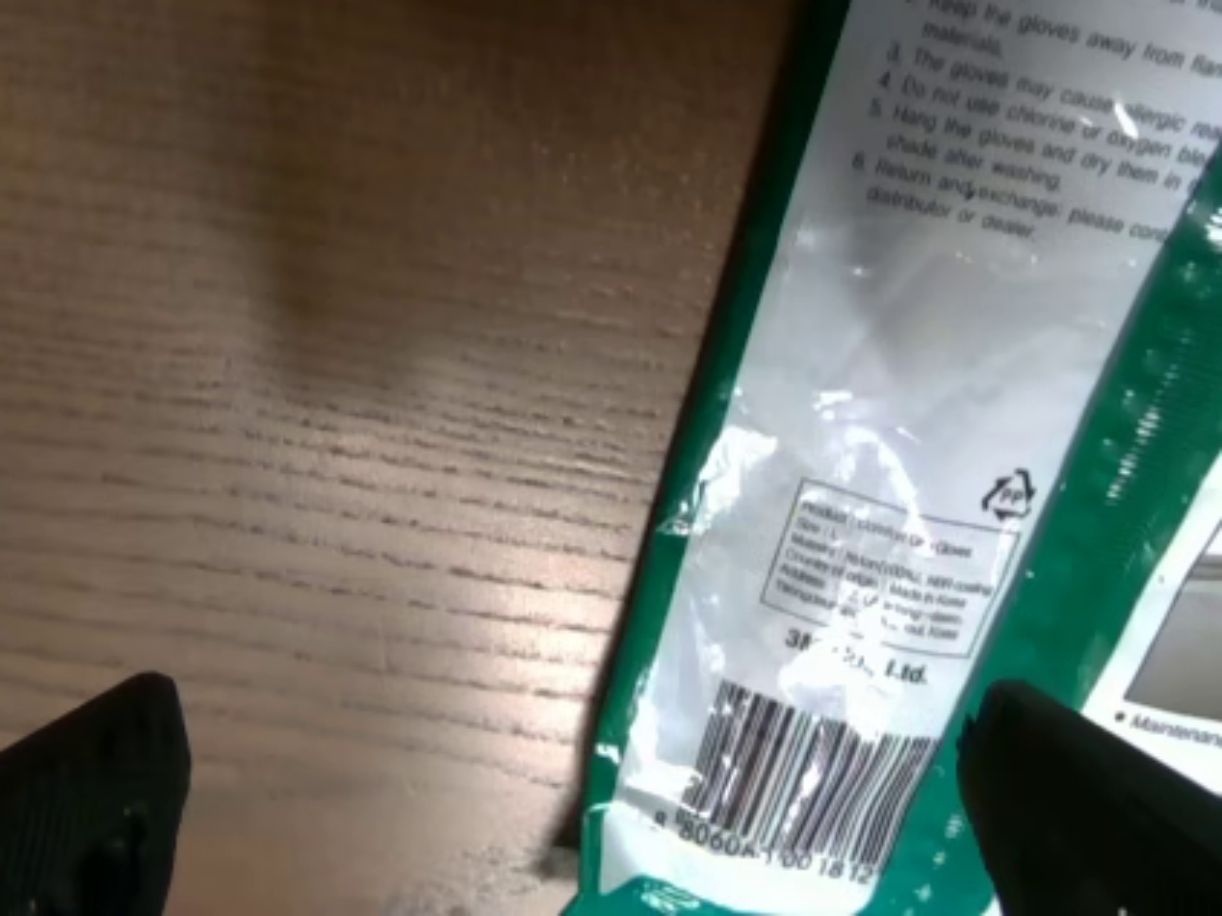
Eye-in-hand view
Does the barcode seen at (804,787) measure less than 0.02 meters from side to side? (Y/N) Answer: N.
